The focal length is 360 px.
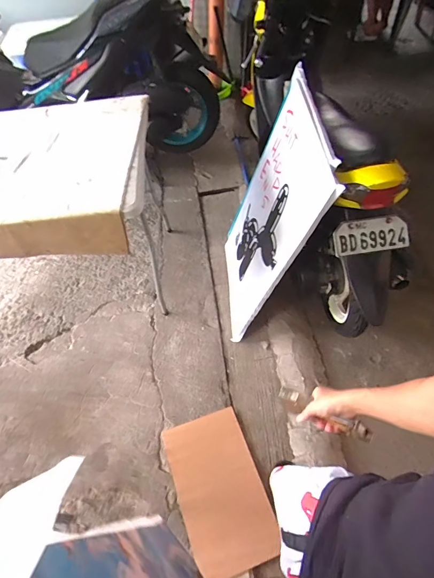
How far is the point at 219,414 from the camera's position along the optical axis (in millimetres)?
1486

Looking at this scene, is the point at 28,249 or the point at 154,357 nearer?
the point at 28,249

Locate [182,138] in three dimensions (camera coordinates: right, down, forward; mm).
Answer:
(-233, -1019, 2458)

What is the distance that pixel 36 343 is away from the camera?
5.748 ft

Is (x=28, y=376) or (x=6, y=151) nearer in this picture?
(x=6, y=151)

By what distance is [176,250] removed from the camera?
6.630 feet

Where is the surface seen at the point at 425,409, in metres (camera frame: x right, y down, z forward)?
(0.280, 0.162, 0.489)

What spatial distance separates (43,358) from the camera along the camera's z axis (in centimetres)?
169.7

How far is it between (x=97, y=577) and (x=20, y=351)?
1.484m

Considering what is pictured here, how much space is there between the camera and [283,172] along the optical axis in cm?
132.6

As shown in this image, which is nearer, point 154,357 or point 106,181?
point 106,181

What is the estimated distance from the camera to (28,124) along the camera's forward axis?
146.6cm

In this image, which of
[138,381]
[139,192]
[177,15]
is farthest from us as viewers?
[177,15]

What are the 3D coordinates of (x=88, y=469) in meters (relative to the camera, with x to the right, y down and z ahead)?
(-0.491, 0.692, 1.397)

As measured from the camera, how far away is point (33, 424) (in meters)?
1.511

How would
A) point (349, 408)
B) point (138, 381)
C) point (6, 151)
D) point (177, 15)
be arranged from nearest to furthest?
point (349, 408)
point (6, 151)
point (138, 381)
point (177, 15)

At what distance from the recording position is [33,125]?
1.470m

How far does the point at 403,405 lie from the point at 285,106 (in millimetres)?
1209

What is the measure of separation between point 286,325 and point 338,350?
253 millimetres

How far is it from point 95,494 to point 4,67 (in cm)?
231.5

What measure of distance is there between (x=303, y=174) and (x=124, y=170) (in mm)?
593

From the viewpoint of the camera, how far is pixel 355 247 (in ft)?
3.597

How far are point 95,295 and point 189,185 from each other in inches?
38.13
